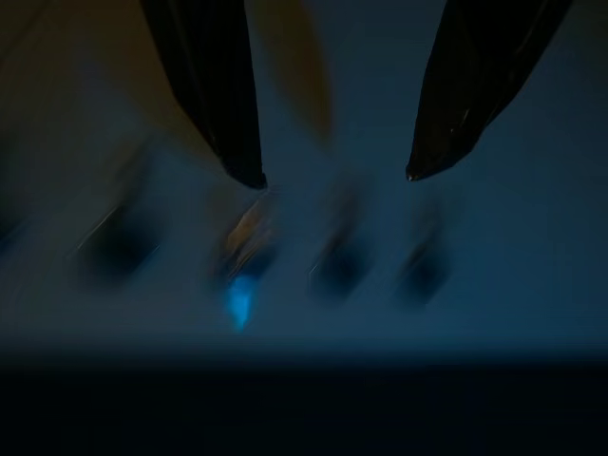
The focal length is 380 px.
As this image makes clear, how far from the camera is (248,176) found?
0.102 metres

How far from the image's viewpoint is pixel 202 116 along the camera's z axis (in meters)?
0.079

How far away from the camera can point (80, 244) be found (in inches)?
5.15

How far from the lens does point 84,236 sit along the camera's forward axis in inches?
5.15
